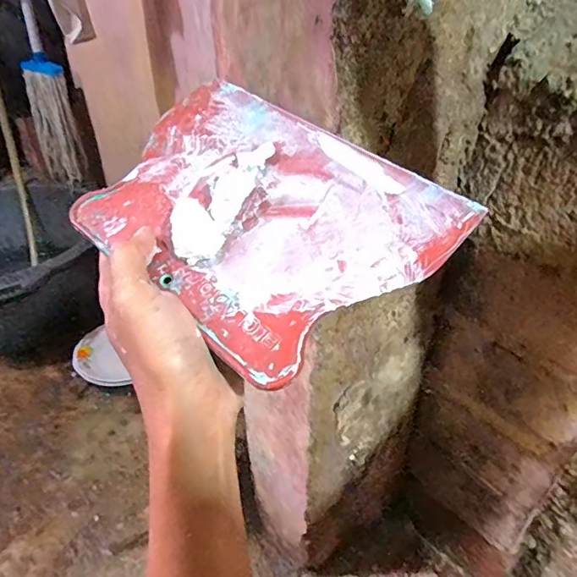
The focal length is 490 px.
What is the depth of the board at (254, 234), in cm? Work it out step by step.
Opposite edges: (201, 85), (422, 282)
Real span: about 16.5 cm
Span in pixels = sqrt((422 - 201)^2 + (282 - 85)^2) = 296 px
Distance = focal length * real span / span in pixels = 490 * 16.5 / 296 = 27.3 cm
